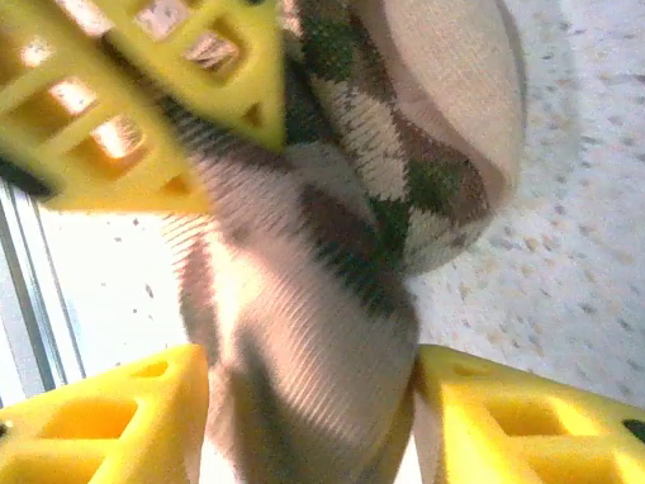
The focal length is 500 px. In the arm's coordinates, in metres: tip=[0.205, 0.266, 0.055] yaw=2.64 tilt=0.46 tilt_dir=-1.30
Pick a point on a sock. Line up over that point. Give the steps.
Sock: at (401, 67)
Going straight down, the gripper lands at: (308, 370)
Error right in the image ~ 0.012 m
Error up in the image ~ 0.057 m
Image right, in the arm's axes = (cos(yaw), sin(yaw)) = (cos(2.64), sin(2.64)) = (-0.877, 0.481)
Image up, in the arm's axes = (-sin(yaw), cos(yaw)) = (-0.481, -0.877)
Move = error right * image right + error up * image up = 0.012 * (-0.877, 0.481) + 0.057 * (-0.481, -0.877) = (-0.038, -0.044) m
Goal = tip + move = (0.205, 0.266) + (-0.038, -0.044) = (0.167, 0.222) m
Length of the move = sqrt((-0.038)**2 + (-0.044)**2) = 0.058 m
Already lined up (within 0.02 m)? 0.058 >= 0.02, so no
